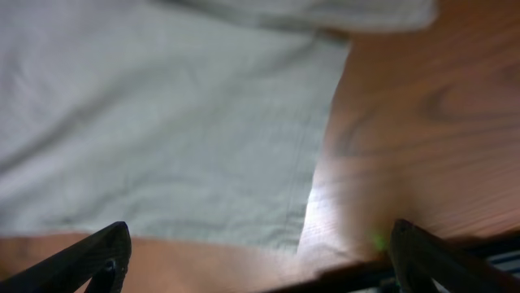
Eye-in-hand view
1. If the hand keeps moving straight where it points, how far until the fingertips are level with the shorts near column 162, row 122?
195 millimeters.
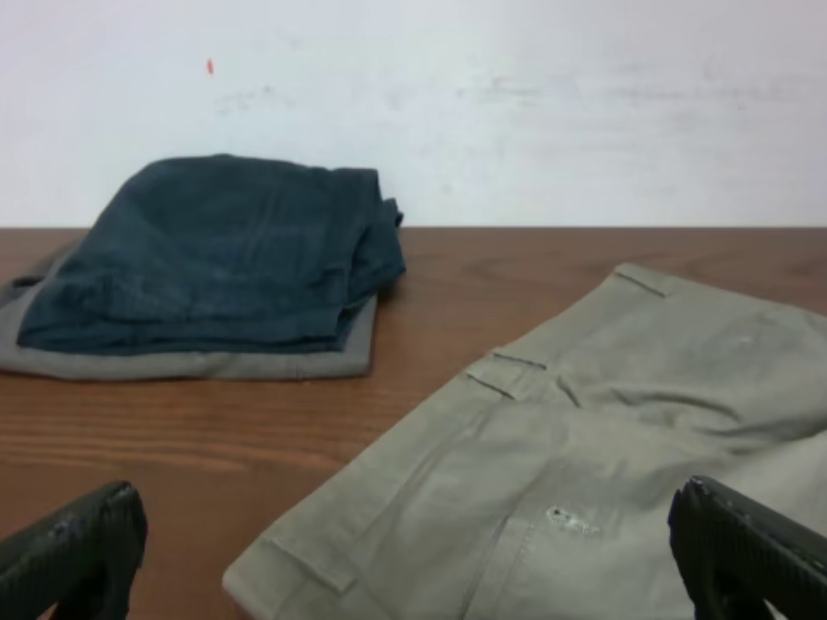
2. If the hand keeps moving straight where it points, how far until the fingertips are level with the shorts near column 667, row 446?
178 millimeters.
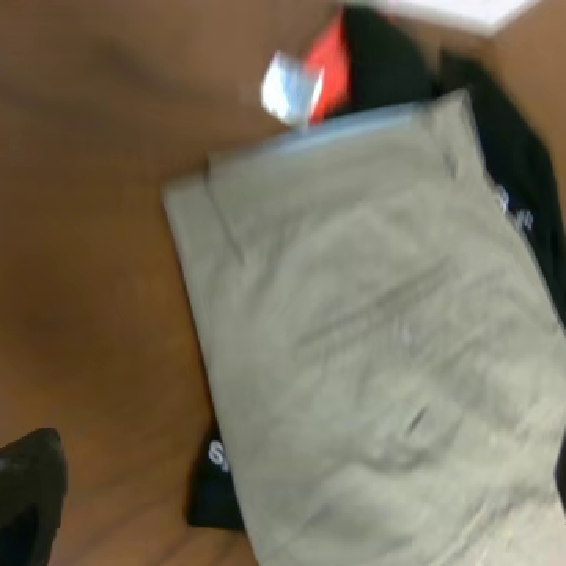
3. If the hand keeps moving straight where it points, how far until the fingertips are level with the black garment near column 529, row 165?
353 millimeters.
